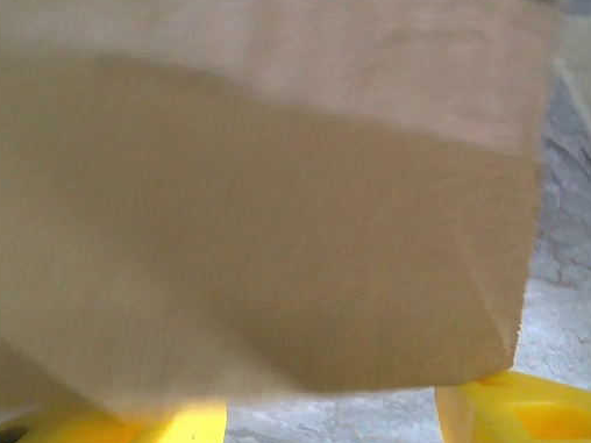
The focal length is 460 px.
From the camera's viewpoint, the farther of pixel (329,431) and pixel (461,413) is pixel (329,431).
Seen from the camera, pixel (406,411) lies at a depth of 261 mm.
In camera coordinates, pixel (559,231) has a depth of 296 mm.
